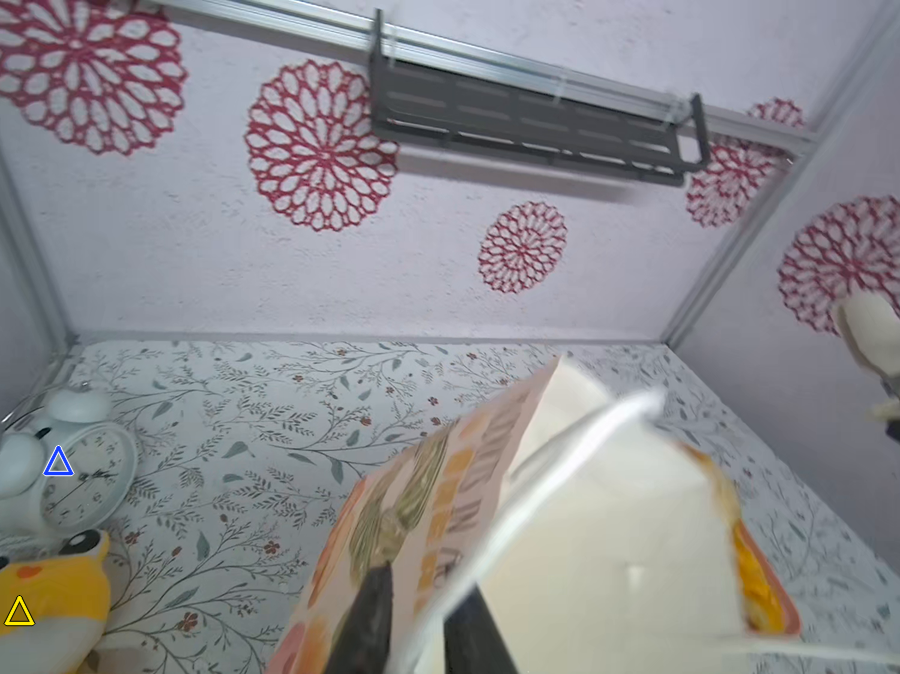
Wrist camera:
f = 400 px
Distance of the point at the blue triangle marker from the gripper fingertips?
39.9 centimetres
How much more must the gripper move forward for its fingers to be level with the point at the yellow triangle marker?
12.4 centimetres
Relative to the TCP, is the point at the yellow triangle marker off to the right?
Nope
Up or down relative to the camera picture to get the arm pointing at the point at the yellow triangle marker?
Down
